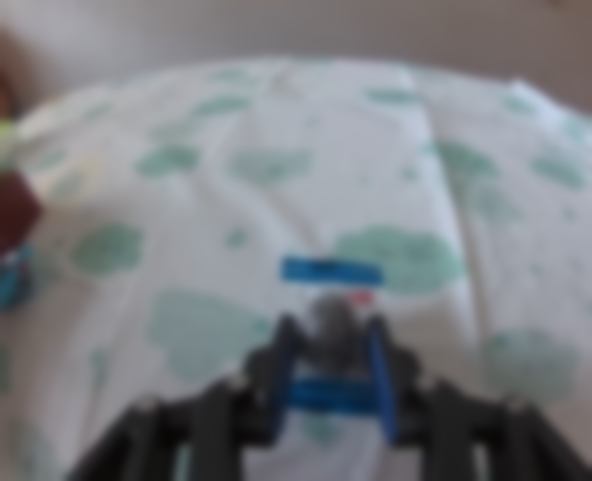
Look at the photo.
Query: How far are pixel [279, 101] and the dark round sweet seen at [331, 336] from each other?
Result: 252 mm
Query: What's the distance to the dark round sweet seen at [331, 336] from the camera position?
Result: 107 mm
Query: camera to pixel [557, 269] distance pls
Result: 134 mm
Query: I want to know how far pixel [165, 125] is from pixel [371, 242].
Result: 245 mm
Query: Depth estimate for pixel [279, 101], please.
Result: 287 mm
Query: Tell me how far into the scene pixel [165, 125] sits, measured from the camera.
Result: 280 mm
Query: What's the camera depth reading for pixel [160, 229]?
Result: 181 mm
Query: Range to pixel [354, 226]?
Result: 169 mm
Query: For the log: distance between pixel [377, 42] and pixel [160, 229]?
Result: 1003 mm
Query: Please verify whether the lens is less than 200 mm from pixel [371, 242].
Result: Yes
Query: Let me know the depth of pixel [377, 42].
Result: 849 mm
